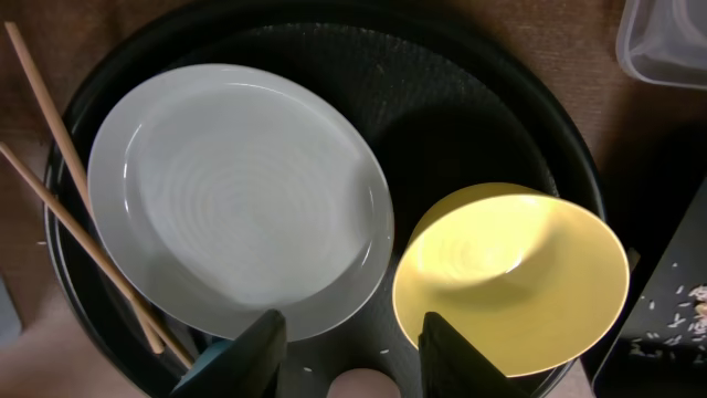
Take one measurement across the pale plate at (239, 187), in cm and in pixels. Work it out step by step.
Physical size: about 18.8 cm
Edge pixels: (91, 196), (391, 207)
Apparent size = sqrt((391 - 91)^2 + (207 - 196)^2) = 300 px
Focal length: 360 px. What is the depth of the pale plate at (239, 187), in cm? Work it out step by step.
Depth = focal length * physical size / apparent size = 360 * 18.8 / 300 = 22.6 cm
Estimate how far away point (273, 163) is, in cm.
22.2
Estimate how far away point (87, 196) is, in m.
0.224
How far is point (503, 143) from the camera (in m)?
0.205
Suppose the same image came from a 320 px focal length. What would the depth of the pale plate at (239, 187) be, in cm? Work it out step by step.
Depth = focal length * physical size / apparent size = 320 * 18.8 / 300 = 20.1 cm
